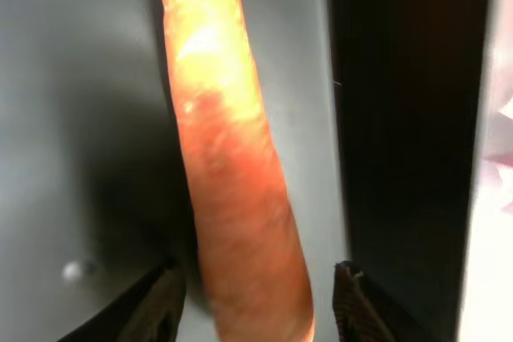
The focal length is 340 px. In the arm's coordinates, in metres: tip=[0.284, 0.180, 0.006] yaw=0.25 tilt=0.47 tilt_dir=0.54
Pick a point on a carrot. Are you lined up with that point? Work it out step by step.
Carrot: at (251, 257)
Going straight down, the gripper lands at: (257, 274)
Gap right in the picture ≈ -0.005 m
Gap up in the picture ≈ 0.013 m
Picture right, in the arm's axes = (cos(yaw), sin(yaw)) = (cos(0.25), sin(0.25)) = (0.969, 0.247)
Picture up, in the arm's axes = (-sin(yaw), cos(yaw)) = (-0.247, 0.969)
Move = gap right · picture right + gap up · picture up = -0.005 · (0.969, 0.247) + 0.013 · (-0.247, 0.969) = (-0.008, 0.011) m
Target = tip + move = (0.284, 0.180) + (-0.008, 0.011) = (0.276, 0.191) m
Length of the move = √((-0.008)² + 0.011²) = 0.014 m
Lined up (within 0.02 m)? 0.014 < 0.02, so yes
